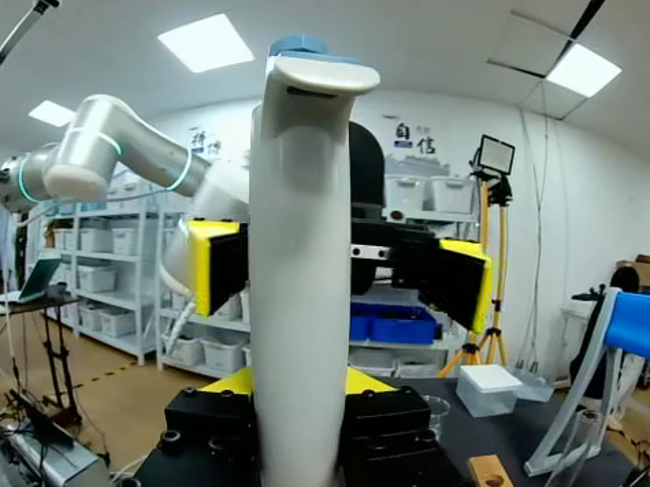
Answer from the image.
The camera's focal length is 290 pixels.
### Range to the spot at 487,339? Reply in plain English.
The distance between the lens and the spot at 487,339 is 195.7 cm.

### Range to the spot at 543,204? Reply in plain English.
The distance between the lens and the spot at 543,204 is 211.6 cm.

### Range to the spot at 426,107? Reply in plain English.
The distance between the lens and the spot at 426,107 is 233.1 cm.

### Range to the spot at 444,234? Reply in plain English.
The distance between the lens and the spot at 444,234 is 160.9 cm.

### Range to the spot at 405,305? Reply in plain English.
The distance between the lens and the spot at 405,305 is 227.9 cm.

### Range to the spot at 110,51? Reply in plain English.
The distance between the lens and the spot at 110,51 is 148.4 cm.

